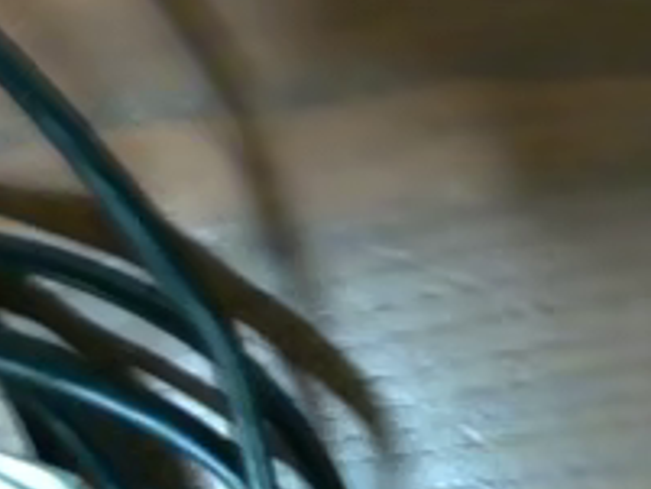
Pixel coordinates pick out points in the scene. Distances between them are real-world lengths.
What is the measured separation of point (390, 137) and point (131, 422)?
0.173 ft

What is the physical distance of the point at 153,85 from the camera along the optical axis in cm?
14.3

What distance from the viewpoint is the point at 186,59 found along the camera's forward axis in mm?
142

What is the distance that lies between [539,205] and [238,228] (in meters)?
0.04

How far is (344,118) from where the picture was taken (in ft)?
0.47

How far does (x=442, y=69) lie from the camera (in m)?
0.14

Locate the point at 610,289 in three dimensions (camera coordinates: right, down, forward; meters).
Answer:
(0.038, 0.006, 0.144)

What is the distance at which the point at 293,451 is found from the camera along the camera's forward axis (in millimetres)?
149

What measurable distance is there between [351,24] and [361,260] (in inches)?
1.22

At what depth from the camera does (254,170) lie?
0.14 meters

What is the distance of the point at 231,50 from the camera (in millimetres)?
142

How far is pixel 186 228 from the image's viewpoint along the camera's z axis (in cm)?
14.7

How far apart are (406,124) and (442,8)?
1.5cm

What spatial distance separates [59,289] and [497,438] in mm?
66

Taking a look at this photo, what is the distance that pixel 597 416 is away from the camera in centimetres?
14.7

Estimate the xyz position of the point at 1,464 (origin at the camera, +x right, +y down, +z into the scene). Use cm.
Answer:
(-4.8, 3.2, 15.0)

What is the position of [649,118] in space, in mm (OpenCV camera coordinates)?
(41, -16, 140)

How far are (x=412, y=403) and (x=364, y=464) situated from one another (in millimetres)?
12
